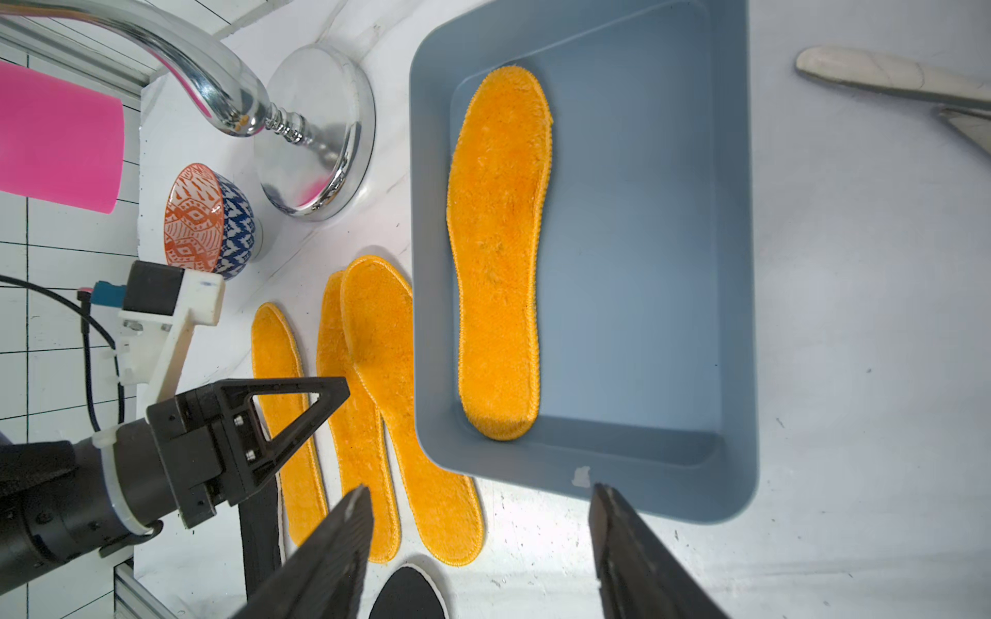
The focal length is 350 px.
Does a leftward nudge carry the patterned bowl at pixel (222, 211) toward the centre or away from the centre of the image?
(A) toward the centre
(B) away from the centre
B

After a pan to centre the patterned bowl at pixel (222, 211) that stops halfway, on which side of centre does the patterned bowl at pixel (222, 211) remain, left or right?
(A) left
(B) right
A

